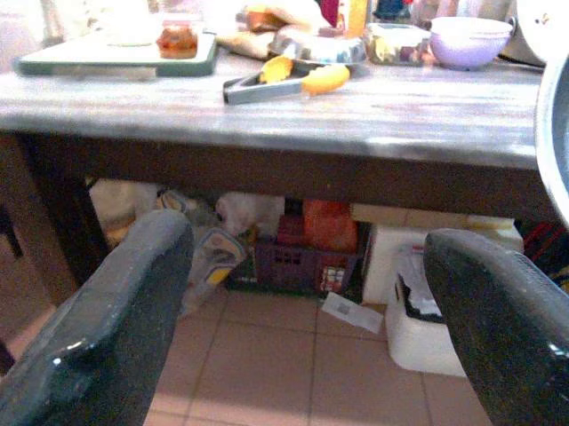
farther item, point (488, 257) vs point (526, 37) = point (526, 37)
point (162, 411) distance from viewpoint (centimetres) = 81.6
point (442, 43) z distance from camera (centimetres) = 65.8
depth at point (427, 320) (centimetres) = 79.6
camera depth of point (182, 65) (centimetres) = 54.7
